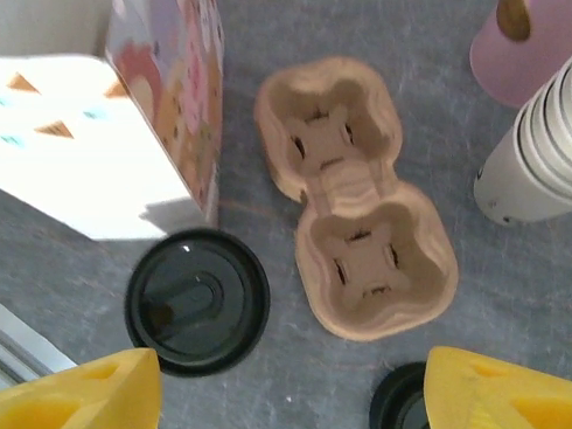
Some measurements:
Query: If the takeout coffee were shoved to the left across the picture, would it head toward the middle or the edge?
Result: The edge
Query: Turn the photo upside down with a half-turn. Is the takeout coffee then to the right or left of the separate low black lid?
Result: Right
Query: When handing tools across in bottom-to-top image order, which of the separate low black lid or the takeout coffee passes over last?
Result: The takeout coffee
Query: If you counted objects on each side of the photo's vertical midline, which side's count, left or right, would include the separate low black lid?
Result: Right
